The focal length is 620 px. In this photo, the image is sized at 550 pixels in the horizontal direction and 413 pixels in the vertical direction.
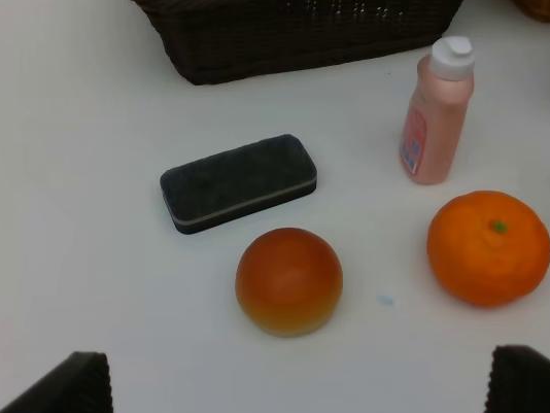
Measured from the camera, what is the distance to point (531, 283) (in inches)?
13.81

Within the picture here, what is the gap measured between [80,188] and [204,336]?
0.148m

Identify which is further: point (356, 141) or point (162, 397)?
point (356, 141)

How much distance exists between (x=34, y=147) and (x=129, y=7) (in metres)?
0.187

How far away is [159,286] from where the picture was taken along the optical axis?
0.387 meters

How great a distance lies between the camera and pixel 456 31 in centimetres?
56.4

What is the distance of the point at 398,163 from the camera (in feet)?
1.499

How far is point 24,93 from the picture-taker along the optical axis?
0.503 meters

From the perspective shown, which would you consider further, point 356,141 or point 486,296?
point 356,141

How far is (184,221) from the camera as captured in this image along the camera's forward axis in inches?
15.81

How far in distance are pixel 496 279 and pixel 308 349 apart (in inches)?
4.44

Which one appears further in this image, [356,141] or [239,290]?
[356,141]

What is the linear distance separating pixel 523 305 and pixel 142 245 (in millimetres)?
241

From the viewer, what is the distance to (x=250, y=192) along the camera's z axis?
0.415 m

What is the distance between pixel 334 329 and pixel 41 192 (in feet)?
0.731

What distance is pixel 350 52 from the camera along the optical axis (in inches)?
20.24

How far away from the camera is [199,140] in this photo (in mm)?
471

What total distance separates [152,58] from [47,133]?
114mm

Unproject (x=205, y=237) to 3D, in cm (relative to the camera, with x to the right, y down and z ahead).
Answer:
(-4.6, 2.0, 41.1)

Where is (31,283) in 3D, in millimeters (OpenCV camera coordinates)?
(-150, 48, 388)

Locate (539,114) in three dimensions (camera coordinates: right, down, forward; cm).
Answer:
(20.7, -7.2, 49.3)
